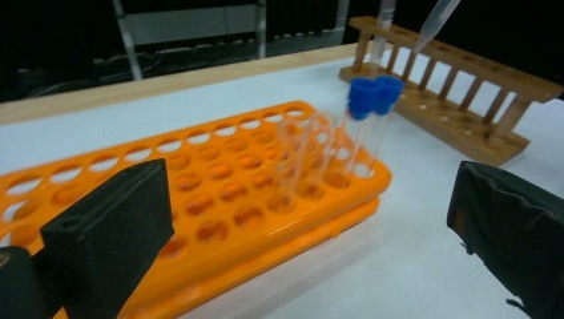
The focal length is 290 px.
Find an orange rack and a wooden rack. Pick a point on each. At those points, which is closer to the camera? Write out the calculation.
Orange rack: pixel (236, 238), depth ≈ 15.9 cm
Wooden rack: pixel (484, 138), depth ≈ 30.9 cm
Compare the depths: 15.9 < 30.9
Closer to the camera: orange rack
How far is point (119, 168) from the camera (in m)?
0.197
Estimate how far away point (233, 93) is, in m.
0.382
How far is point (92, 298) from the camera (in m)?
0.059
